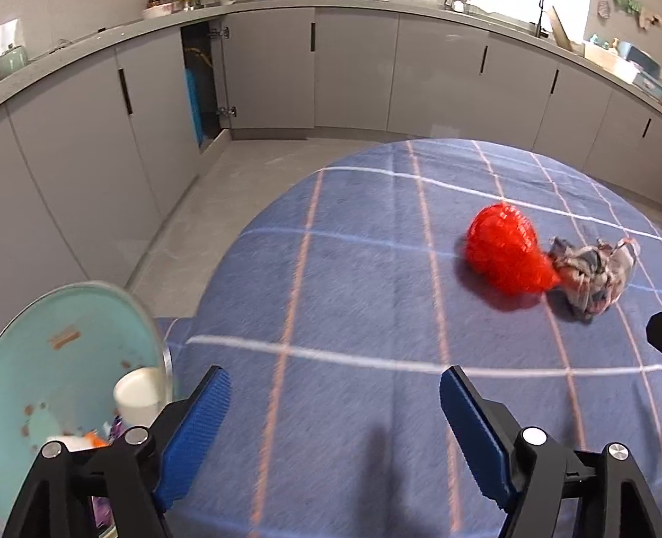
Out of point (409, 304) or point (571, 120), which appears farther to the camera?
point (571, 120)

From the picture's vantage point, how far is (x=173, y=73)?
3.028 feet

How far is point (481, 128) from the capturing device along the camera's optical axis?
1.502m

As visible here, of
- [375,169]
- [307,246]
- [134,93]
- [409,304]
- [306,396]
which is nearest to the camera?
[306,396]

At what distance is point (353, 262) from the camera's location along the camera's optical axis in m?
0.214

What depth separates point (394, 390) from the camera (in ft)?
0.514

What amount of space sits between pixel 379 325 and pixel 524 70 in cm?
173.3

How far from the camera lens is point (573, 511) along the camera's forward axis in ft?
0.335

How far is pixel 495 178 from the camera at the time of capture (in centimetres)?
30.9

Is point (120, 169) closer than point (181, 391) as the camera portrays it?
No

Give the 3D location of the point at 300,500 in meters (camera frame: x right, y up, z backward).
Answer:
(-0.013, -0.098, -0.113)

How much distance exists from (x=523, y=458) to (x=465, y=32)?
5.513 ft

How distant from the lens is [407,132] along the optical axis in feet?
5.235

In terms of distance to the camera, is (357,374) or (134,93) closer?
(357,374)

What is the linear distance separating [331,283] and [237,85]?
64.13 inches

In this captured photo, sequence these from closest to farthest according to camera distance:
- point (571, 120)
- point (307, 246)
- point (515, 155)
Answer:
1. point (307, 246)
2. point (515, 155)
3. point (571, 120)

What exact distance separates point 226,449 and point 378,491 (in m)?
0.071

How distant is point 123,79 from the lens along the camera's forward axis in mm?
674

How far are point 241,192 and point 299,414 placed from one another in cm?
132.1

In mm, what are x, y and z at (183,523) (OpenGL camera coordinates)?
(-66, -110, -100)

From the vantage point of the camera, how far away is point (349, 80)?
4.634 feet

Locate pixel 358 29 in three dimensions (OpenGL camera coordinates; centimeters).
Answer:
(12.1, 110.3, -121.0)

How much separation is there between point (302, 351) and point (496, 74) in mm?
1708
